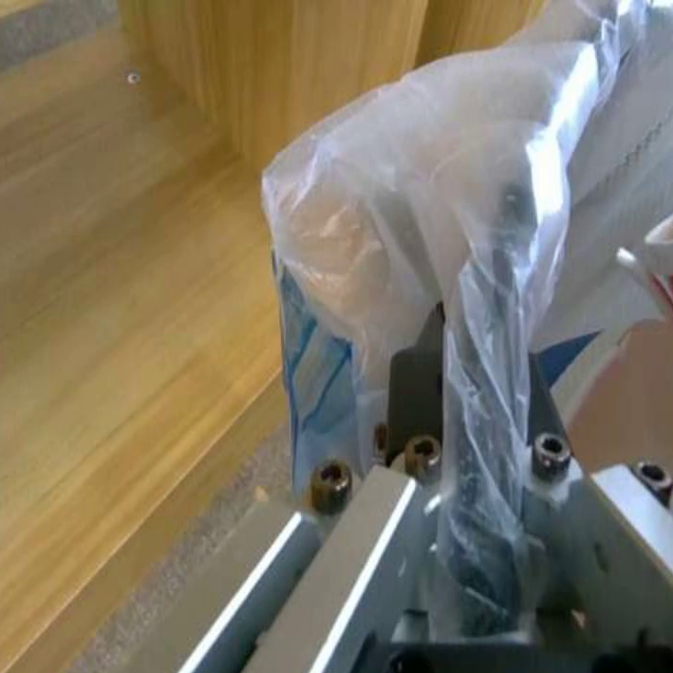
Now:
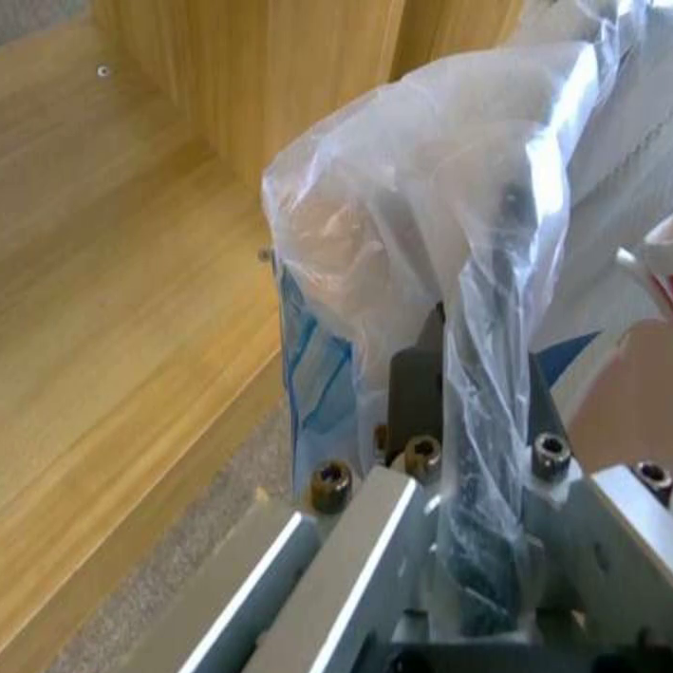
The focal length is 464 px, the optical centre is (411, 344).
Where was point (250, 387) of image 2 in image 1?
[270, 392]
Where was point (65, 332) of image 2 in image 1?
[91, 335]
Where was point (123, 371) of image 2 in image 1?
[146, 374]
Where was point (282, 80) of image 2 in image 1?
[305, 82]
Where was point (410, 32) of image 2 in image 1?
[434, 32]
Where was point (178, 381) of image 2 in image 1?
[200, 384]
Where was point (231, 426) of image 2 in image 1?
[251, 430]
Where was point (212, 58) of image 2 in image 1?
[236, 62]
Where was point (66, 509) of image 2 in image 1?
[89, 510]
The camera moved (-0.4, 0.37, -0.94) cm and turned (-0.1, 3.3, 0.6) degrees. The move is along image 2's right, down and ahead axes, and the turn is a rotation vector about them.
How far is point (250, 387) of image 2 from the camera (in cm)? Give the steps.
Match in image 1: (270, 392)
Lens distortion: small, but non-square pixels can throw off triangulation
Depth by eye ≈ 40.4 cm
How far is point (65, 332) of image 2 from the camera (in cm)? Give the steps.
Match in image 1: (91, 335)
Lens distortion: small
Without the rotation = (91, 335) rotated by (0.1, -3.3, -0.6) degrees = (50, 337)
Disparity in x = 50 - 65 = -15 px
Pixels from centre = 50 - 411 = -361 px
Depth = (focal length · move right - pixels from centre · move ahead) / disparity = (464 · (-0.4) - (-361) · (-0.94)) / (-15) = (-185.6 - 339.34) / (-15) = -524.94 / (-15) = 35.0 cm
